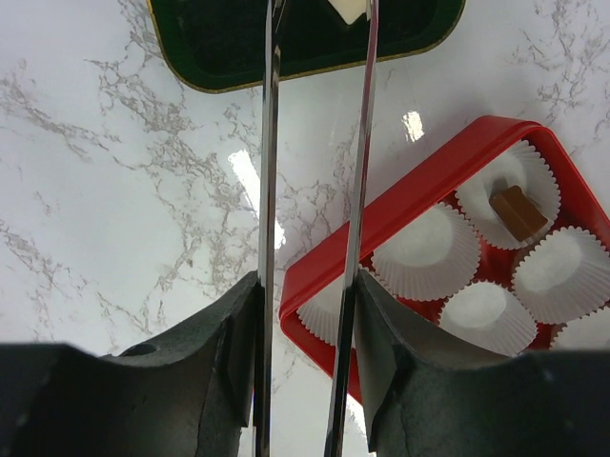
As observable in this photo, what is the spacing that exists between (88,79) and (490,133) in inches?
10.42

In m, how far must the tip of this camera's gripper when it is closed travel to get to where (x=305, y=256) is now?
0.143

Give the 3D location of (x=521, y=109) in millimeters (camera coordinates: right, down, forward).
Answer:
(145, -83, 255)

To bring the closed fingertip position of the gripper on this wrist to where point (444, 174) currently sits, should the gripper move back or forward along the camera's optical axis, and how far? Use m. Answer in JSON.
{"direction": "forward", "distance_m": 0.076}

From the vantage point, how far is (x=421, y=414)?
0.060 meters

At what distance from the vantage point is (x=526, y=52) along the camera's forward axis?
242 millimetres

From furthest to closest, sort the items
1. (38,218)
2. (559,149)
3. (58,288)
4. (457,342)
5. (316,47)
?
(58,288), (38,218), (316,47), (559,149), (457,342)

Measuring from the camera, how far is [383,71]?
0.248 meters

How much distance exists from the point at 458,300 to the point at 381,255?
69mm

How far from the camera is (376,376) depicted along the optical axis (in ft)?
0.323

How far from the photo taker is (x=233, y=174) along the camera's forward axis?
0.274 meters

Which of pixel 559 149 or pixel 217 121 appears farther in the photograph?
pixel 217 121

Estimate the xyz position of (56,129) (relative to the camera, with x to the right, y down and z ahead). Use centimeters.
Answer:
(-18.1, -7.3, 26.4)

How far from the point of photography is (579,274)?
0.900 ft

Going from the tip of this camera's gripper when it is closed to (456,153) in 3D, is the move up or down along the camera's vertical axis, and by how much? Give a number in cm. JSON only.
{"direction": "up", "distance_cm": 6.8}

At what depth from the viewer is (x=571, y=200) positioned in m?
0.237

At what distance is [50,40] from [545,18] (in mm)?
322

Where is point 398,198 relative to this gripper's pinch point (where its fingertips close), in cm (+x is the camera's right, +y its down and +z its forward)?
(6.0, -4.0, 9.8)

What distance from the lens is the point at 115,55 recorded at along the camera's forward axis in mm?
247

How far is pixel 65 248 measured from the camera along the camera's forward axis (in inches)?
11.70

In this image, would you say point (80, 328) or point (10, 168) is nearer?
point (10, 168)

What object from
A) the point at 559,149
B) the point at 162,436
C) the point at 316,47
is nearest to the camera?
the point at 162,436

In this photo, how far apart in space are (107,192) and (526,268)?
315mm

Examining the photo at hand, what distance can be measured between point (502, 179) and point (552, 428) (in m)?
0.253

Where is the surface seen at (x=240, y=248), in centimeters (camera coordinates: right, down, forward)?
(-5.5, 1.4, 29.5)

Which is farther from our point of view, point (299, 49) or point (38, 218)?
point (38, 218)

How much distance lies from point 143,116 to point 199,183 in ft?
0.194
